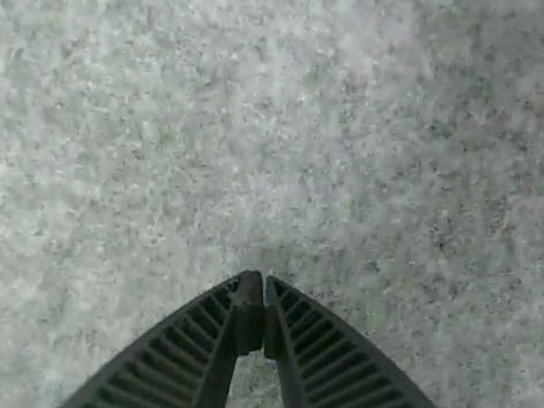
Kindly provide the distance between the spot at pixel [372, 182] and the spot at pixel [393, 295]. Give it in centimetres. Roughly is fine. It comes to 3 centimeters.
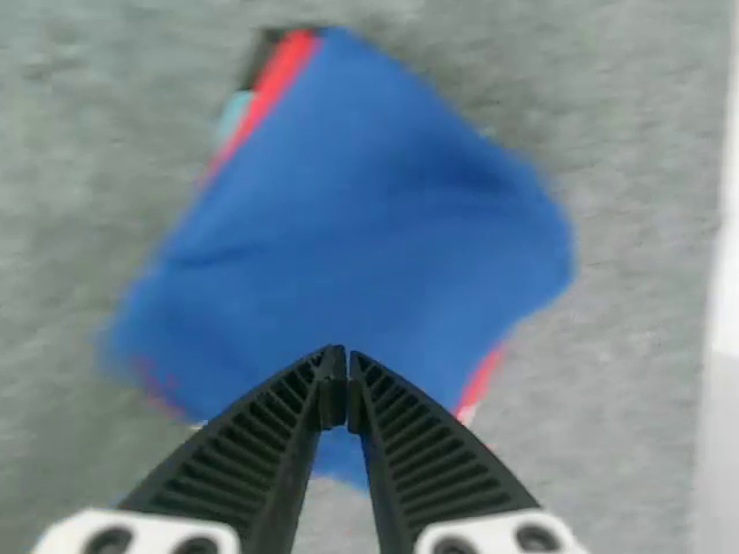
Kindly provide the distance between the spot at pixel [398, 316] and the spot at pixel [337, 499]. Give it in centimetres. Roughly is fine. It comes to 11 centimeters.
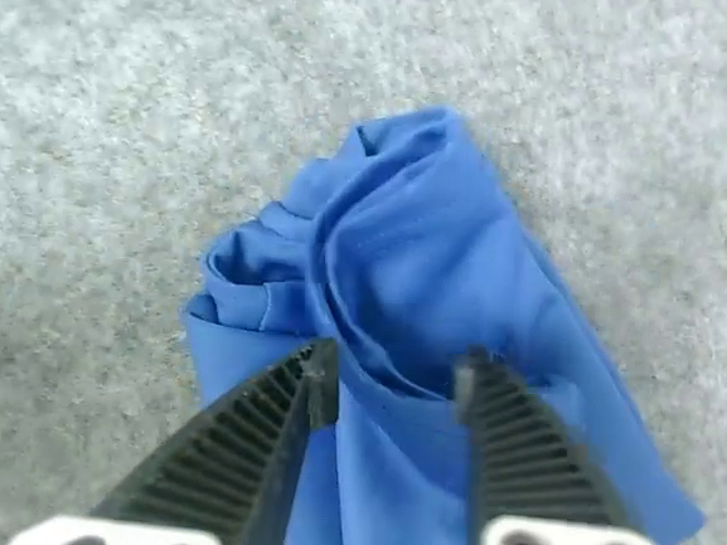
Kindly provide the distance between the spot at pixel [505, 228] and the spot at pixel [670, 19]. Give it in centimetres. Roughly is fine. It comes to 10 centimeters.
